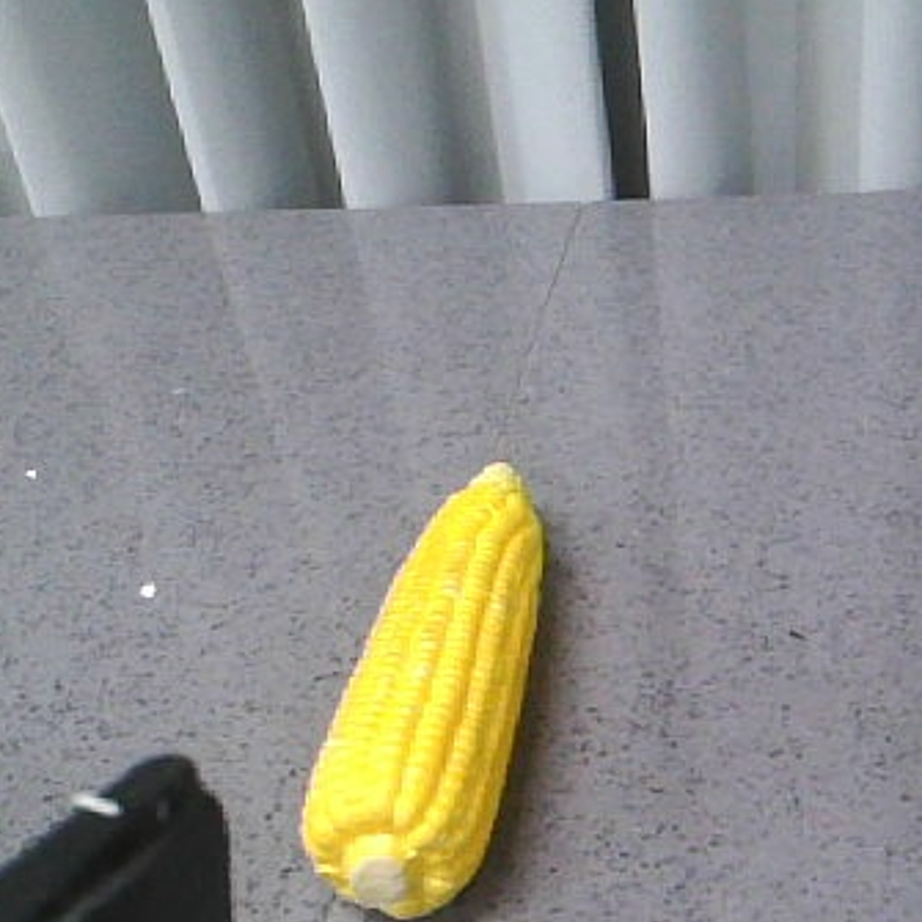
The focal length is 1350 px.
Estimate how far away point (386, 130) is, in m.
0.765
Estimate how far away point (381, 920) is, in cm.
36.0
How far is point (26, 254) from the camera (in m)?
0.750
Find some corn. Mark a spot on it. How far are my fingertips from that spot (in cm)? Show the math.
Where the fingertips would meet: pixel (667, 843), depth ≈ 11.7 cm
Corn: pixel (436, 683), depth ≈ 36.4 cm
Forward = object depth - fingertip depth = 36.4 - 11.7 = 24.7 cm
Right of the fingertips ≈ -5.6 cm
Down from the fingertips ≈ 2.5 cm
Total distance = sqrt(forward^2 + right^2 + down^2) = sqrt(24.7^2 + (-5.6)^2 + 2.5^2) = 25.4 cm
